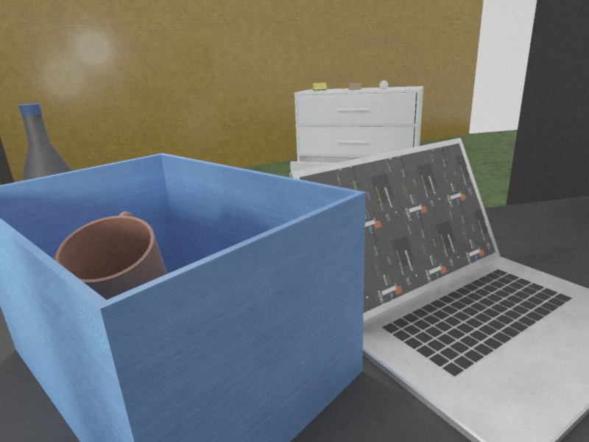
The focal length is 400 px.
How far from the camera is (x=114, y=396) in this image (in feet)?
0.826

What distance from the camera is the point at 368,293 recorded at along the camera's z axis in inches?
21.87

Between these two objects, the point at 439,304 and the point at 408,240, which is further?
the point at 408,240

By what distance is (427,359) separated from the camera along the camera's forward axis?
468 mm

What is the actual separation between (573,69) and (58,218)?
150.8 cm

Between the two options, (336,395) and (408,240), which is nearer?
(336,395)

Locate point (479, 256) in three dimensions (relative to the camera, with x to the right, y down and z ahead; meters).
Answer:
(0.313, 0.060, 0.677)

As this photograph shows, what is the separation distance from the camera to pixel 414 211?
627 mm

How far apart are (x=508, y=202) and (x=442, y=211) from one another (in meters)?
1.188

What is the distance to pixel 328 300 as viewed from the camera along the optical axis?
38.5cm

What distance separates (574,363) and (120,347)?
0.479m

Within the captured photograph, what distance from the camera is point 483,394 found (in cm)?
41.5

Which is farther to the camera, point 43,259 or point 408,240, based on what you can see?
point 408,240

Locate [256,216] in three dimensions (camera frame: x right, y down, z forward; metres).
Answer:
(-0.048, -0.006, 0.511)

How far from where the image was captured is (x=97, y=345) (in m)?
0.243

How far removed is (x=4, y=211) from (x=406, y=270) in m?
0.541

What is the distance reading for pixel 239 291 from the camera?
0.961 ft

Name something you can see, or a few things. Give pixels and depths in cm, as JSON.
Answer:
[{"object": "laptop", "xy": [462, 302], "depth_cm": 57.3}]
